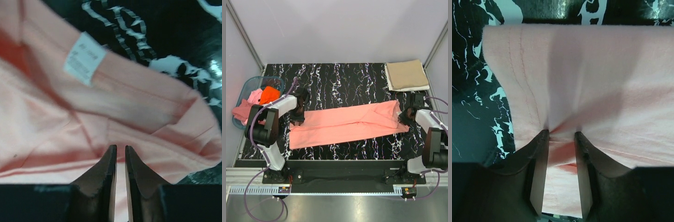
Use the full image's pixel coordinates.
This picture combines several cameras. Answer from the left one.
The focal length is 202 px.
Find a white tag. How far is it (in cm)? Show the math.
Pixel: (85, 58)
Edge pixels: (75, 77), (94, 40)
Size in pixels = sqrt((94 - 75)^2 + (77 - 40)^2) = 42 px
True size ≈ 2.9 cm
Depth = focal length * true size / size in pixels = 202 * 2.9 / 42 = 13.9 cm
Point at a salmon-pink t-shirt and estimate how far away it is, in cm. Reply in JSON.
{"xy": [18, 117], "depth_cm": 16.7}
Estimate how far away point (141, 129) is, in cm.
16.2
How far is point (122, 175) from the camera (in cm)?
17.7
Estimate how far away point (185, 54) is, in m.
0.13
